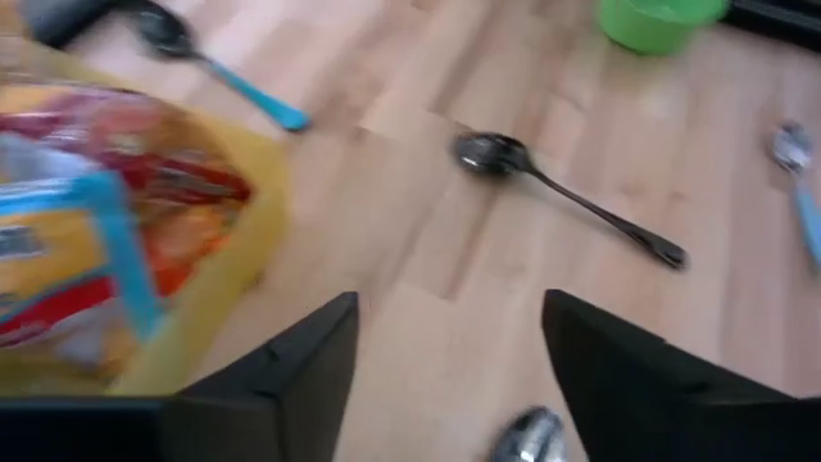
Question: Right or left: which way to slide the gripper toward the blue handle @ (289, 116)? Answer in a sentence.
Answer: For the blue handle @ (289, 116), it's left.

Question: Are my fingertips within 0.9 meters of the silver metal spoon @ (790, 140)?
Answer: Yep

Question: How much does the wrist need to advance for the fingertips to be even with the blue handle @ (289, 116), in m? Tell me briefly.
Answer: Something like 0.264 meters.

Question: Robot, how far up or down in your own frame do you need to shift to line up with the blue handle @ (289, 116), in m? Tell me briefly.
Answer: 0.030 meters up in the wrist view.

